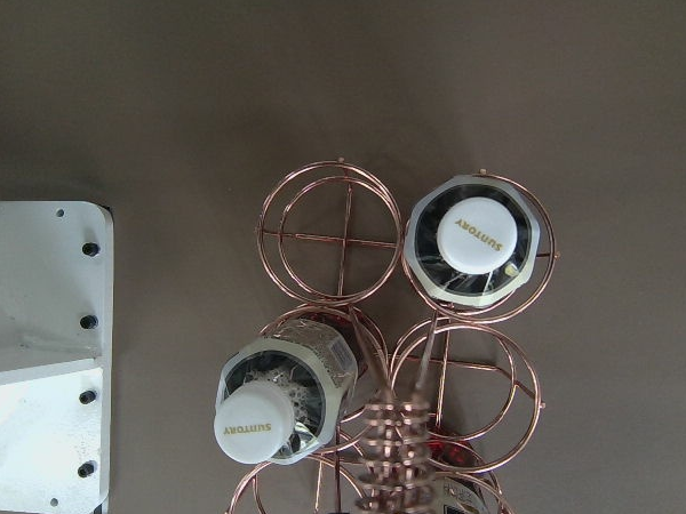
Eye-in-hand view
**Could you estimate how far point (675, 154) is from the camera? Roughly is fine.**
16 inches

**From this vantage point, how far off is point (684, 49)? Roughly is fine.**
16 inches

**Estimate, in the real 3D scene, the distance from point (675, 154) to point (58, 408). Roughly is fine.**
21 inches

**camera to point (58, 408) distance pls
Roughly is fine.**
17 inches

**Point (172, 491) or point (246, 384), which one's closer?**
point (246, 384)

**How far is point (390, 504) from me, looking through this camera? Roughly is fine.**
10 inches

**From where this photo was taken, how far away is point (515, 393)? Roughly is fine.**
16 inches

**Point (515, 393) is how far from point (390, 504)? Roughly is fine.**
8 inches

